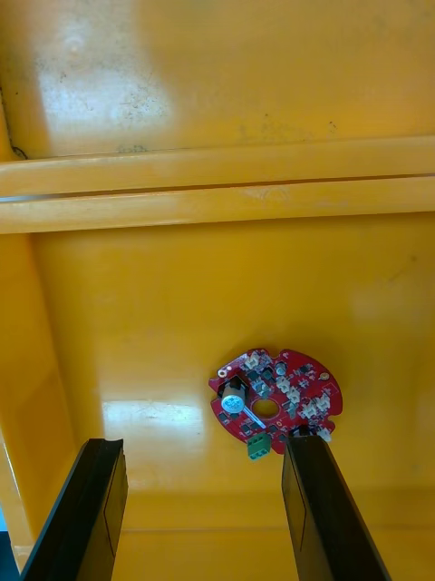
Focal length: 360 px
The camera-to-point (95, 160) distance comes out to 6.2 inches.
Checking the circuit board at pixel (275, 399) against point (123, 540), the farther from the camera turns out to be point (123, 540).
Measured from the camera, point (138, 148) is 8.5 inches away.
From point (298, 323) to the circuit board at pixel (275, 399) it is 2.3 inches.
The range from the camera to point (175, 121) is 8.2 inches.
